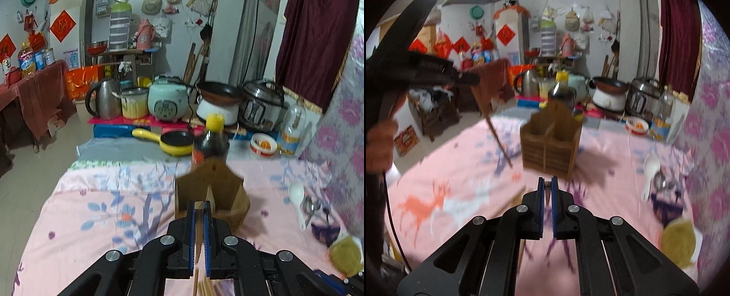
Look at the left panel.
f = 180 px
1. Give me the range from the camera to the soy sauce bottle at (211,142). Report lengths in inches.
Depth: 13.1 in.
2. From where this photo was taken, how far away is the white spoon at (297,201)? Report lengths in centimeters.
About 46.6 cm from the camera.
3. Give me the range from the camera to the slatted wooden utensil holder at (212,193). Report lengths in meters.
0.360 m.
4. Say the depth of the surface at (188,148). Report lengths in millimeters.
Around 672 mm.
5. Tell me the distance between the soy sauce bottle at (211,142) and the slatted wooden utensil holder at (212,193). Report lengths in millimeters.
About 112 mm apart.
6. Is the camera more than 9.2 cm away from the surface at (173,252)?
no
